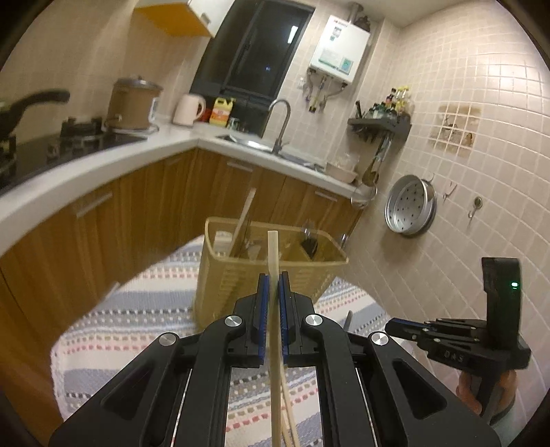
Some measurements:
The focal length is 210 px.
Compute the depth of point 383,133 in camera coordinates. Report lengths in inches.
40.6 inches
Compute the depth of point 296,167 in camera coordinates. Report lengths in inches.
43.7 inches
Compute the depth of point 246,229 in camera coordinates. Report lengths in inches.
10.4 inches
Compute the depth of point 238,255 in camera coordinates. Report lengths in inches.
10.6 inches
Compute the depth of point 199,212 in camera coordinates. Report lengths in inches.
47.3 inches
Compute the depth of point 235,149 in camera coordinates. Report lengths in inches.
40.6 inches
